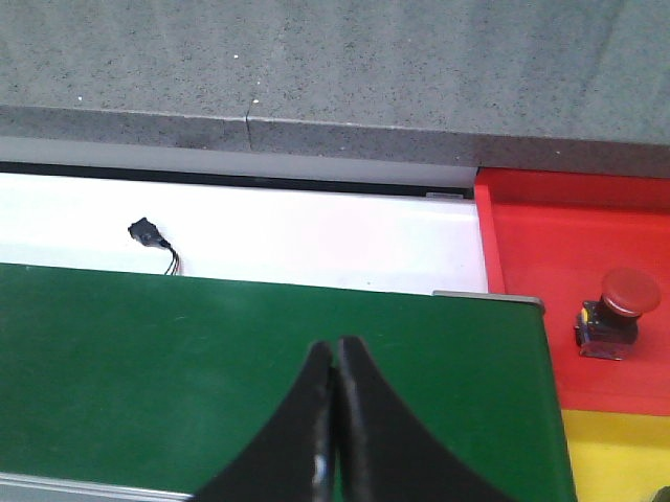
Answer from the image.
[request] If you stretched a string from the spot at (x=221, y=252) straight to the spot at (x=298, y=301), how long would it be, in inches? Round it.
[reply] Straight line: 6in.
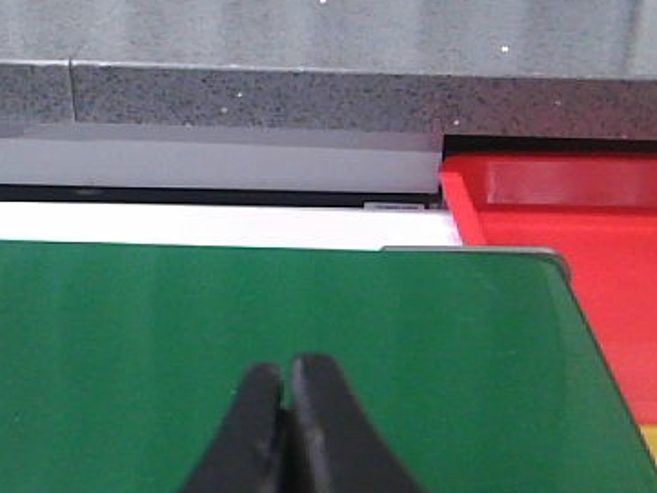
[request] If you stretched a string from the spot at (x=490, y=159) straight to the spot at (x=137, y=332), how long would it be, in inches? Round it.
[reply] Straight line: 11in.
